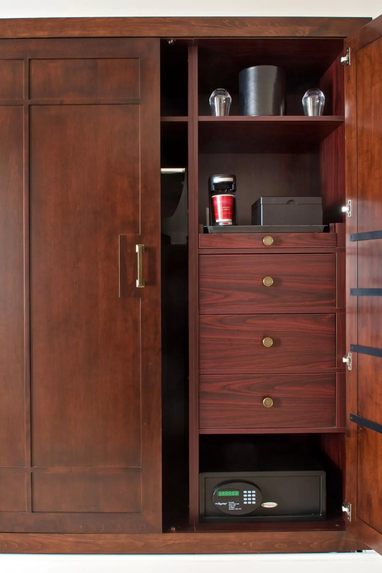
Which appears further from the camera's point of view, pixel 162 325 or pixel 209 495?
pixel 162 325

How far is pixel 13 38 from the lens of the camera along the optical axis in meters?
1.36

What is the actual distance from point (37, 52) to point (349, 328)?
56.7 inches

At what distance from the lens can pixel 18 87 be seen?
1370 mm

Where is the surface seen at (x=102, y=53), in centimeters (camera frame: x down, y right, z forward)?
(-81, -31, 137)

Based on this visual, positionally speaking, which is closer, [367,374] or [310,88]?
[367,374]

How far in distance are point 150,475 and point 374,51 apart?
1605 mm

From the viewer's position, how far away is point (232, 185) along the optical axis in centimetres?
155

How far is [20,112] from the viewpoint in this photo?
137 centimetres

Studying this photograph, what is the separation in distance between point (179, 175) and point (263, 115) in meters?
0.49

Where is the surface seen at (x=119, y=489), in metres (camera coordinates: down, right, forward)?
(0.70, -0.25, 1.38)

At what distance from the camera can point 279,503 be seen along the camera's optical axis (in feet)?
4.75

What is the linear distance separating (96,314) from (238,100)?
3.79 ft

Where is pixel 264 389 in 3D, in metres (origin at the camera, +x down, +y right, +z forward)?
(0.37, 0.26, 1.42)

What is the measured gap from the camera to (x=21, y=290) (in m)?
1.38

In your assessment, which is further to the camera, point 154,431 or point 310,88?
point 310,88

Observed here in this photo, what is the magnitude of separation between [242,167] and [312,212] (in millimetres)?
465

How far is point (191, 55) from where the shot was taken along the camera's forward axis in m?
1.42

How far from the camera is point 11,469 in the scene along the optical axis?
4.51ft

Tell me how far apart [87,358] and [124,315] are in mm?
196

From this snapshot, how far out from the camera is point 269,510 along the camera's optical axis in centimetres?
144
